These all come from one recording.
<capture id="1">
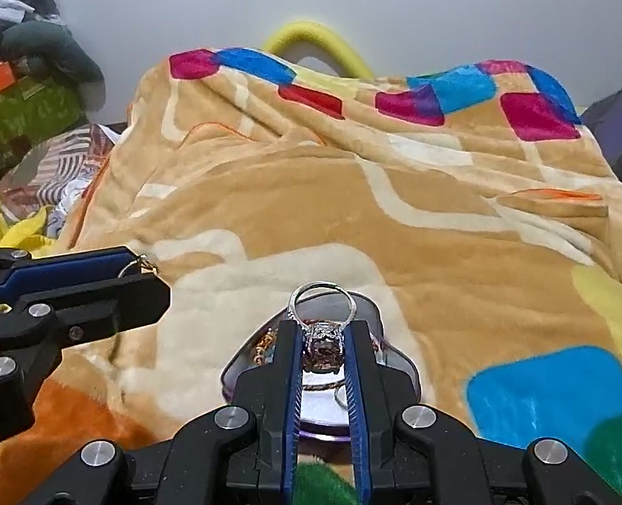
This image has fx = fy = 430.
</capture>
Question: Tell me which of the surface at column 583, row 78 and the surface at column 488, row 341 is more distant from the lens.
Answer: the surface at column 583, row 78

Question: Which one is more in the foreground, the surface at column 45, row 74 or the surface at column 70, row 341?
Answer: the surface at column 70, row 341

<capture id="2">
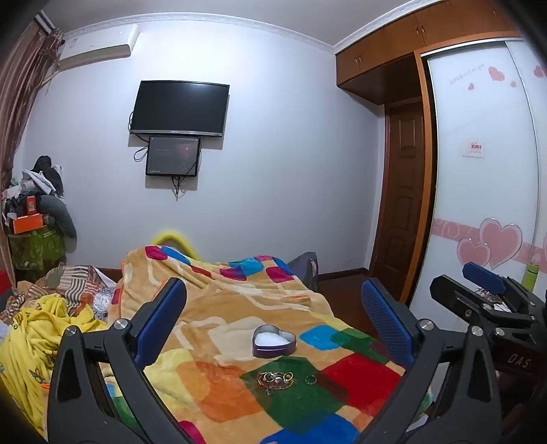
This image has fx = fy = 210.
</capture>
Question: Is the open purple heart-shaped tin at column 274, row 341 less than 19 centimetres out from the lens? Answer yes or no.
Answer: no

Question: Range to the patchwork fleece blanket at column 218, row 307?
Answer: 53.5 centimetres

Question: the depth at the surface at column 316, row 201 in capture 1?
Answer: 35.3 centimetres

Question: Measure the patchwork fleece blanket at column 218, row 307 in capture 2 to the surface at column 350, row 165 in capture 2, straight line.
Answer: 194.3 centimetres

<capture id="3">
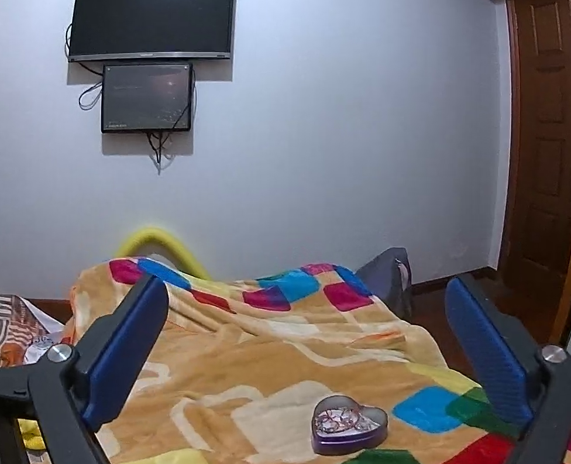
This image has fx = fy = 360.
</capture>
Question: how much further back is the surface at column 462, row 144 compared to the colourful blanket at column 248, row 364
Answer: 136.9 centimetres

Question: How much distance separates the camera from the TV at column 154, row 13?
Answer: 124.4 centimetres

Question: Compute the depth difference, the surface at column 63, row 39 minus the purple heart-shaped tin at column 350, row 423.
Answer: 79.2 centimetres

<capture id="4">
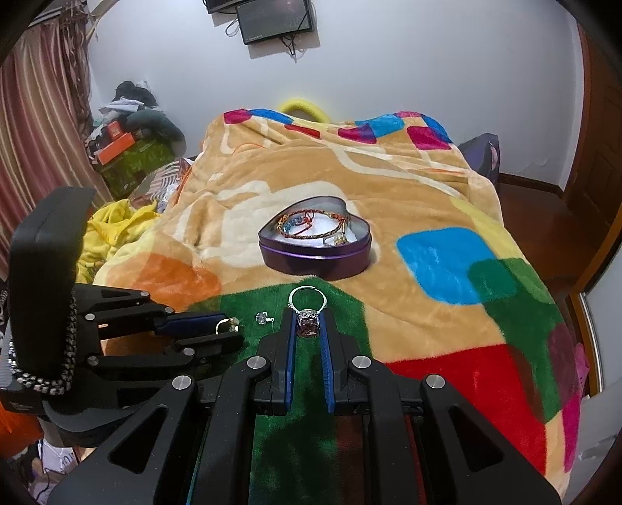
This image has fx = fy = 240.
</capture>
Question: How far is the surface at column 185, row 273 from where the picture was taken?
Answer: 23.4 centimetres

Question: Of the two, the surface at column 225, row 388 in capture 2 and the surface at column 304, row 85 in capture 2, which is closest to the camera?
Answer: the surface at column 225, row 388 in capture 2

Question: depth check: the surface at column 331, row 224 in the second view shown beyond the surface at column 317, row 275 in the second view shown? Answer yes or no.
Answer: yes

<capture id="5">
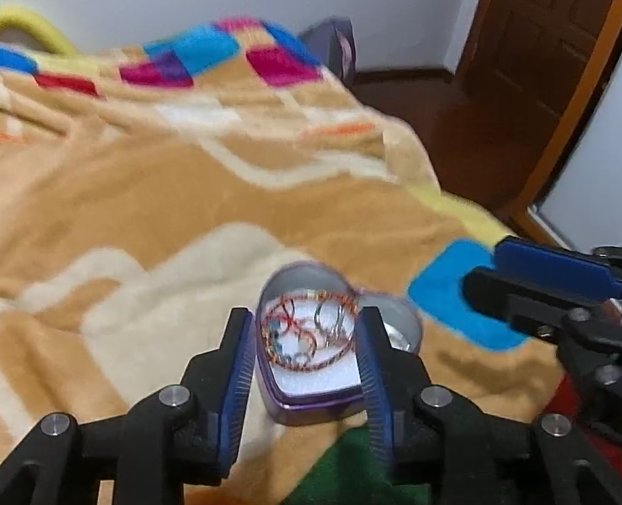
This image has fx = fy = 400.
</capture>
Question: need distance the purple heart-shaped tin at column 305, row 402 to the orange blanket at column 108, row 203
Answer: 20.2 centimetres

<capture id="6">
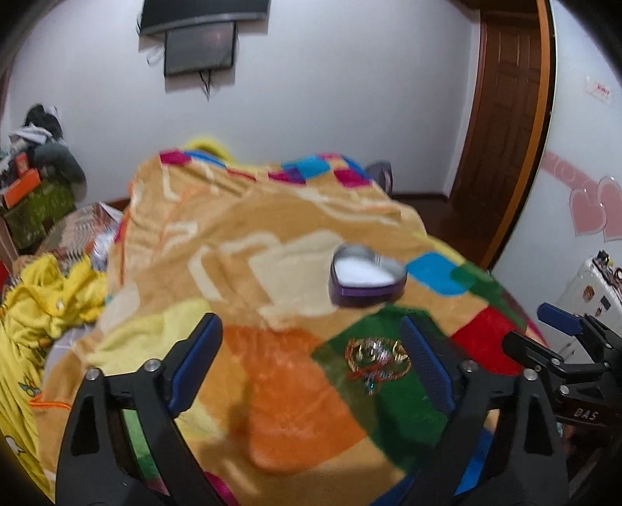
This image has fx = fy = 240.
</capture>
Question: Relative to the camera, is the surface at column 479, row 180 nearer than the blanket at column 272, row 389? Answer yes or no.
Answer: no

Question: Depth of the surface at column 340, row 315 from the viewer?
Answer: 26.3 centimetres

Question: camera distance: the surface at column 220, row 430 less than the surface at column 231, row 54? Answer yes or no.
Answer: yes

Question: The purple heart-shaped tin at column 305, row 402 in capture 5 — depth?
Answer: 19.8 centimetres

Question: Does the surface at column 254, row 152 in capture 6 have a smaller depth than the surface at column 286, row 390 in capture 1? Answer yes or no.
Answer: no

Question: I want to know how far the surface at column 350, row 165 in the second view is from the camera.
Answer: 202.4 centimetres

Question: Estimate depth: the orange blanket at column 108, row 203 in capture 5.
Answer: 27.5 centimetres

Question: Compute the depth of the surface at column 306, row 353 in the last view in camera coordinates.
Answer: 21.6 centimetres

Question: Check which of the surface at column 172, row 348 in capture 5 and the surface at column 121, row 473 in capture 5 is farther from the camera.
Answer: the surface at column 172, row 348 in capture 5

